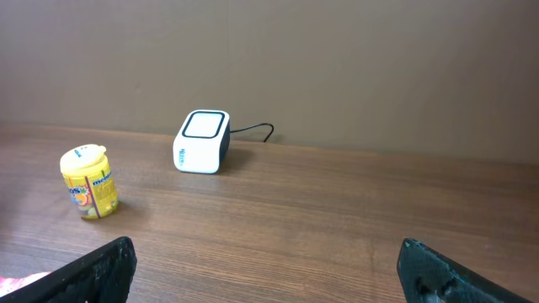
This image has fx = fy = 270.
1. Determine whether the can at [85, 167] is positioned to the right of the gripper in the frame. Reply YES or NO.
NO.
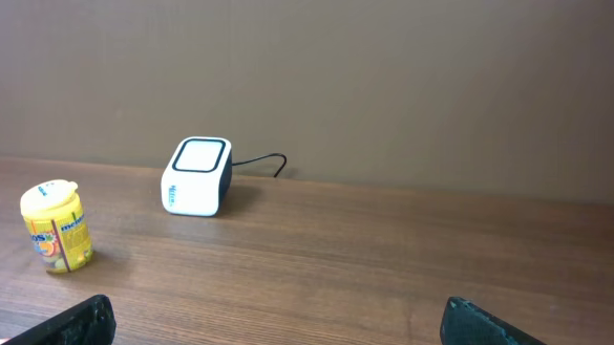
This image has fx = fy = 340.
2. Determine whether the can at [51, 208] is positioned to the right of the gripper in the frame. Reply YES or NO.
NO.
